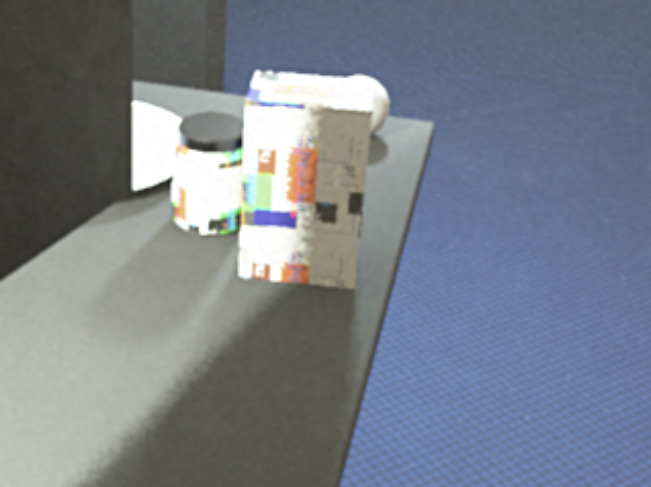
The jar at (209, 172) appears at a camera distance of 93.0 centimetres.
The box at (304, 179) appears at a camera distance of 86.1 centimetres.
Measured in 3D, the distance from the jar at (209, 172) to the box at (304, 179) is 10.9 centimetres.
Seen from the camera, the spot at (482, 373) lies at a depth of 184.0 centimetres.
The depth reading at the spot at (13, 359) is 79.0 centimetres.
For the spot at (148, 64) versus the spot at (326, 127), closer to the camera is the spot at (326, 127).
